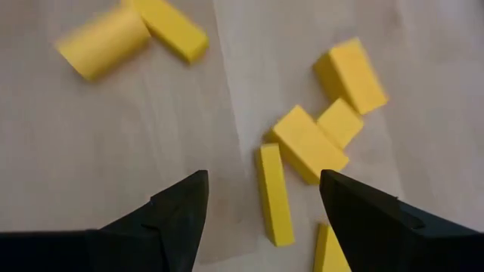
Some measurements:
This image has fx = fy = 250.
**is the short cylinder on the gripper's right side
Yes or no?**
No.

**Next target the thin yellow bar: what gripper-frame move gets the fingertips there? Give it in mm. Tell me briefly.**
Approximately 12 millimeters right, 47 millimeters down and 61 millimeters forward.

**Give the along-axis distance from the fingertip plane to the short cylinder. Give it in mm. Tell me briefly.**
97 millimeters ahead.

**How far up or down in the gripper frame must the TCP shift to be aligned with the short cylinder? Give it in mm. Answer in a sentence.**
Jog 59 millimeters up.

